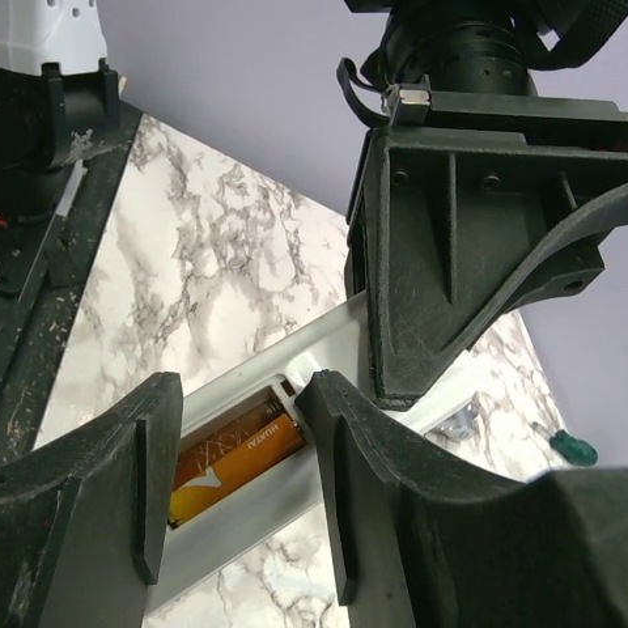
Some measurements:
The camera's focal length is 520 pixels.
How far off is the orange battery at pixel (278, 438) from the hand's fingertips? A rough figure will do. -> 2 cm
